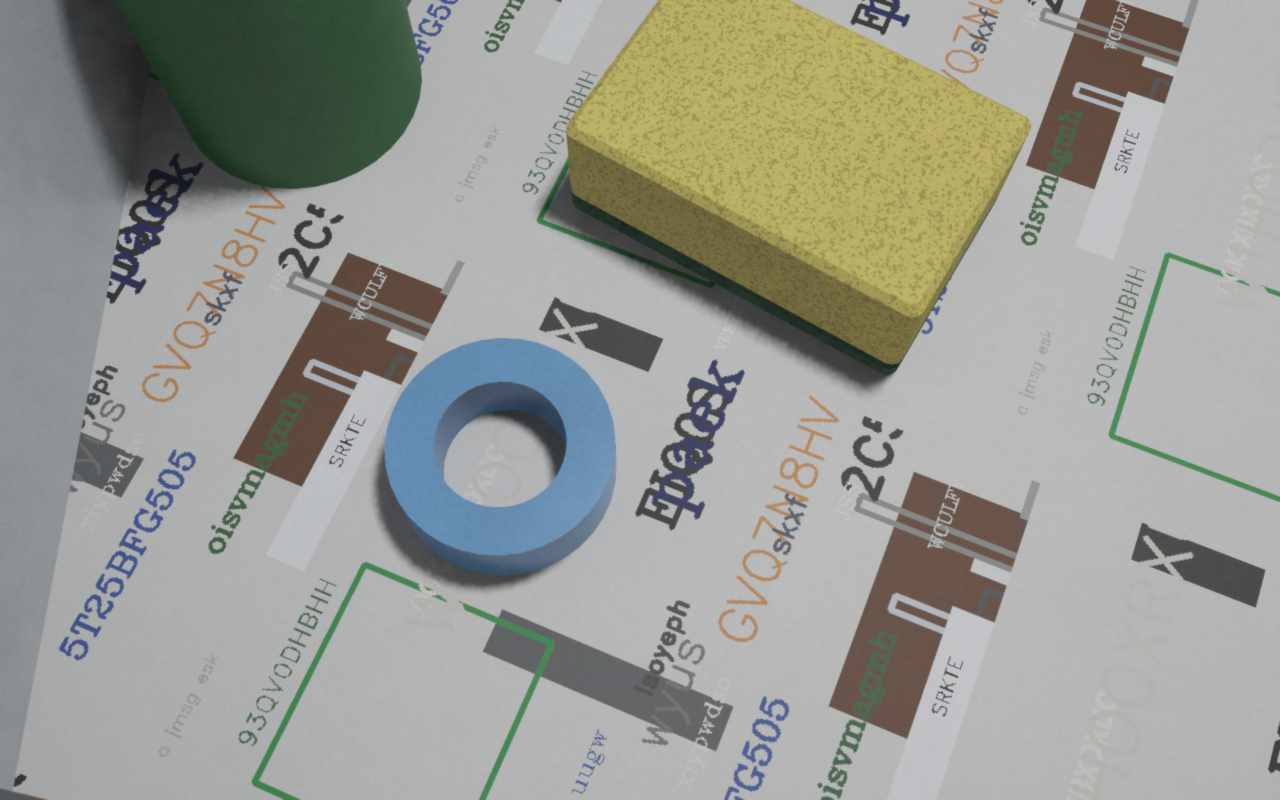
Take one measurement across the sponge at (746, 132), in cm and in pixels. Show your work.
Real span ≈ 10.0 cm
Opposite edges: (614, 60), (965, 251)
Apparent span = √((965 − 614)² + (251 − 60)²) = 400 px
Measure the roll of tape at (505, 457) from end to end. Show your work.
Real span ≈ 5.8 cm
Opposite edges: (452, 350), (557, 561)
Apparent span = √((557 − 452)² + (561 − 350)²) = 236 px
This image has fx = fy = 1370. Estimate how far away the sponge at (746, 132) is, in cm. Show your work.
Distance from the camera = focal length × real span / apparent span = 1370 × 10.0 / 400 = 34.2 cm
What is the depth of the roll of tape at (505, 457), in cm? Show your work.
Distance from the camera = focal length × real span / apparent span = 1370 × 5.8 / 236 = 33.7 cm
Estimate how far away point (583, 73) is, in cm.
39.1
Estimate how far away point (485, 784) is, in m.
0.319
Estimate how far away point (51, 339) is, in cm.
33.2
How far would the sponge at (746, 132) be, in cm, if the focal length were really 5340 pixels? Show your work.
Distance from the camera = focal length × real span / apparent span = 5340 × 10.0 / 400 = 133.5 cm
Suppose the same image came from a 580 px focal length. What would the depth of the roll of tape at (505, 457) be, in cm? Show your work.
Distance from the camera = focal length × real span / apparent span = 580 × 5.8 / 236 = 14.3 cm
